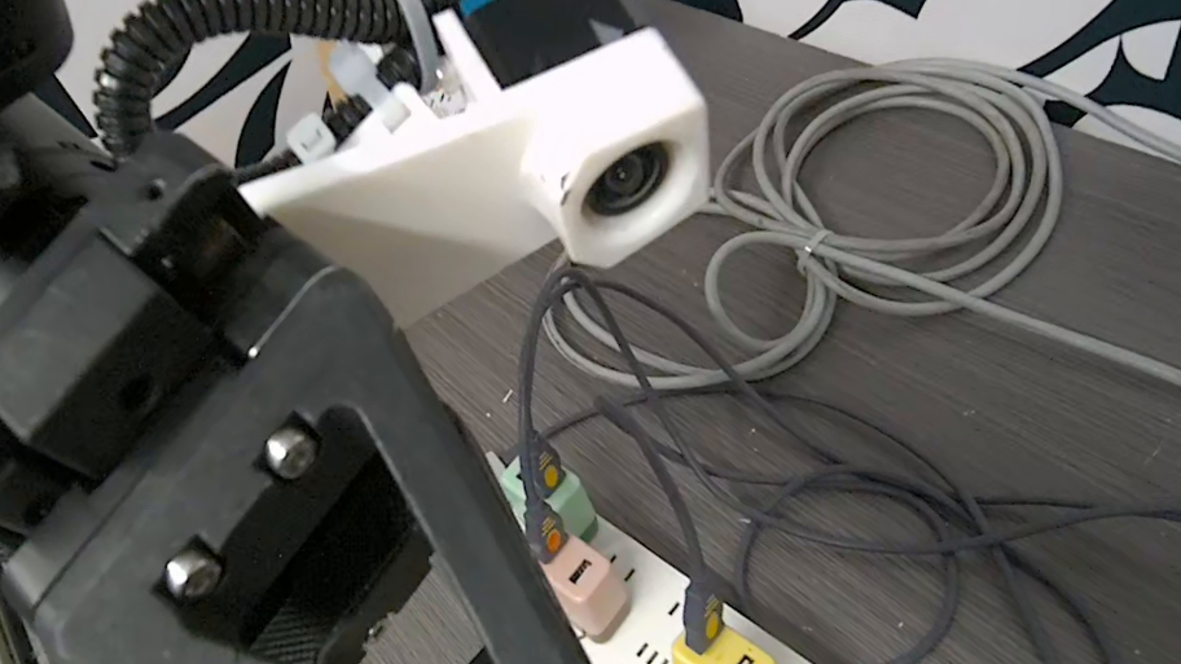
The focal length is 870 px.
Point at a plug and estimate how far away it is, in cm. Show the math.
Pixel: (592, 589)
Edge pixels: (560, 548), (615, 628)
Size in pixels = sqrt((615 - 560)**2 + (628 - 548)**2) = 97 px
True size ~ 4.4 cm
Distance = focal length * true size / size in pixels = 870 * 4.4 / 97 = 39.5 cm
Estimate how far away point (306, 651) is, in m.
0.148
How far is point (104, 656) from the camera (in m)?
0.124
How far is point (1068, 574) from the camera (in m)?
0.404
